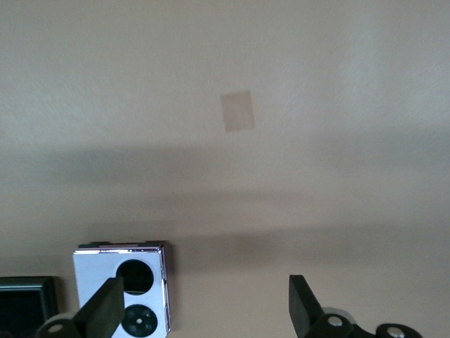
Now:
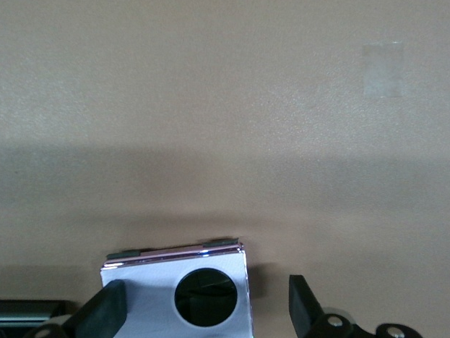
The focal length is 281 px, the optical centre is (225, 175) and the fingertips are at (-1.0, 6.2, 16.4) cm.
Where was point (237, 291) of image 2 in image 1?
[153, 275]
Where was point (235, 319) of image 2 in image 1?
[152, 292]
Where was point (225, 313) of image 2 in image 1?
[145, 288]
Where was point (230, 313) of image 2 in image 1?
[149, 288]
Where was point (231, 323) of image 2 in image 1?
[150, 295]
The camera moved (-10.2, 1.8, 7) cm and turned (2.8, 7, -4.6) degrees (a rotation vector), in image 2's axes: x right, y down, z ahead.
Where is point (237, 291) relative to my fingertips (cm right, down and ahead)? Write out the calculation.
In image 1: (153, 275)
Lens distortion: small
Without the rotation = (153, 275) rotated by (-2.8, -7, 4.6) degrees = (104, 287)
Parallax in x = 104 - 237 = -133 px
Pixels from centre = 104 - 225 = -121 px
Depth = (focal length * move right - pixels from centre * move ahead) / parallax = (281 * (-10.2) - (-121) * 7) / (-133) = (-2866.2 - (-847)) / (-133) = -2019.2 / (-133) = 15.2 cm
Right of the camera = (x - centre x) * depth / focal length = (237 - 225) * 15.2 / 281 = 0.6 cm
Down from the camera = (y - centre y) * depth / focal length = (291 - 175) * 15.2 / 281 = 6.3 cm
From the fingertips = (right, down, depth) - fingertips = (0.6, 6.3, 15.2) - (-1.0, 6.2, 16.4) = (1.6, 0.1, -1.2) cm
Would closing now pinch that exact spot? yes
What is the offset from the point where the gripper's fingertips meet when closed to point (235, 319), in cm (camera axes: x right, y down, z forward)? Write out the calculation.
In image 1: (152, 292)
Lens distortion: small
Without the rotation = (152, 292) rotated by (-2.8, -7, 4.6) degrees = (101, 306)
Parallax in x = 101 - 235 = -134 px
Pixels from centre = 101 - 225 = -124 px
Depth = (focal length * move right - pixels from centre * move ahead) / parallax = (281 * (-10.2) - (-124) * 7) / (-134) = (-2866.2 - (-868)) / (-134) = -1998.2 / (-134) = 14.9 cm
Right of the camera = (x - centre x) * depth / focal length = (235 - 225) * 14.9 / 281 = 0.5 cm
Down from the camera = (y - centre y) * depth / focal length = (319 - 175) * 14.9 / 281 = 7.6 cm
From the fingertips = (right, down, depth) - fingertips = (0.5, 7.6, 14.9) - (-1.0, 6.2, 16.4) = (1.5, 1.4, -1.5) cm
Would closing now pinch that exact spot? maybe
